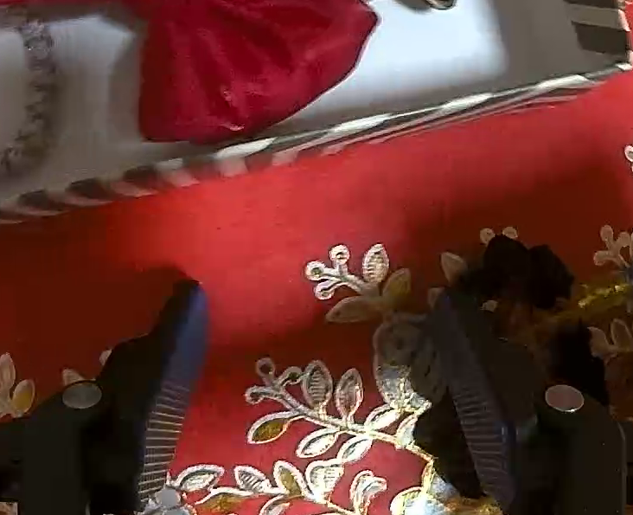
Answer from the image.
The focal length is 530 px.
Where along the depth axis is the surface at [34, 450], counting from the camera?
about 0.070 meters
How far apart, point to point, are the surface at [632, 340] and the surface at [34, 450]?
about 0.144 meters
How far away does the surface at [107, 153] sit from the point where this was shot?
about 0.119 meters
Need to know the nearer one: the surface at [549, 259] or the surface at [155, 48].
the surface at [155, 48]
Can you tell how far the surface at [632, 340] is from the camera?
about 0.131 meters
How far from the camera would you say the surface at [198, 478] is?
about 0.119 meters
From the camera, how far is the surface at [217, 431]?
about 0.120 meters
